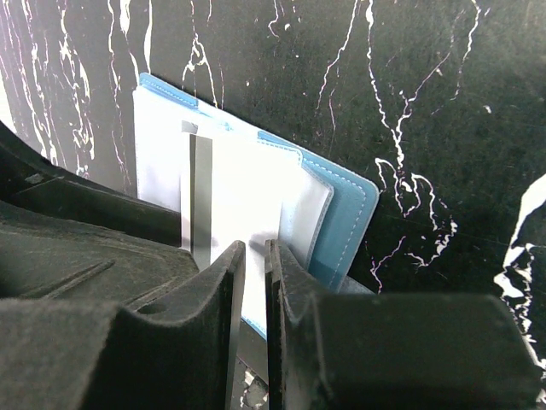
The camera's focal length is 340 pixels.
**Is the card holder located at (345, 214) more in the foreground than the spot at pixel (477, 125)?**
no

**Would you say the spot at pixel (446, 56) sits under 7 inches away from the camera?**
yes

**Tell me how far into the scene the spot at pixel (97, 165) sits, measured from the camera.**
The camera sees the spot at pixel (97, 165) at a depth of 11.3 inches.

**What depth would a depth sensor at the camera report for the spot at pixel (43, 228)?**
The spot at pixel (43, 228) has a depth from the camera of 4.8 inches.

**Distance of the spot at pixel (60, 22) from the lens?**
Seen from the camera, the spot at pixel (60, 22) lies at a depth of 10.2 inches.

